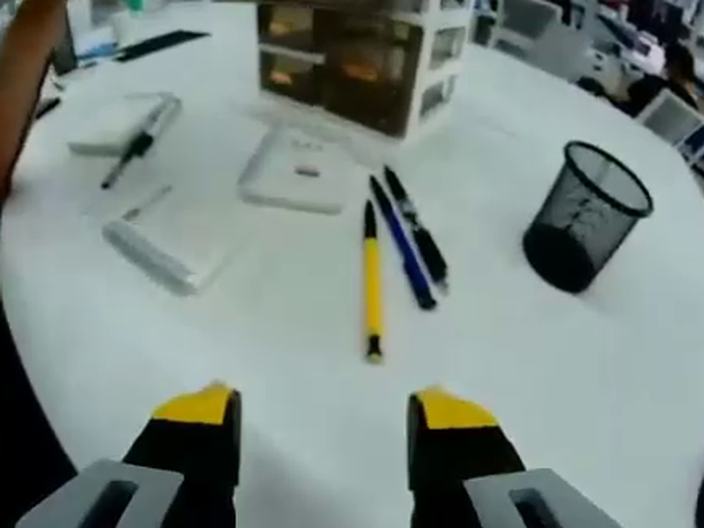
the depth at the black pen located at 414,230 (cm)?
26.7cm from the camera.
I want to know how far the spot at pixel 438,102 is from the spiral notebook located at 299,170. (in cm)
Roughly 22.4cm in a straight line.
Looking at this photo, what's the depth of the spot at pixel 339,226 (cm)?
27.0cm from the camera.
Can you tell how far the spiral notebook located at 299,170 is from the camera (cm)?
Estimated at 29.6cm.
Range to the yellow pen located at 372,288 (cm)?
Roughly 22.7cm from the viewpoint.
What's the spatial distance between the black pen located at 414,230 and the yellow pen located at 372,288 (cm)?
I'd say 6.8cm.
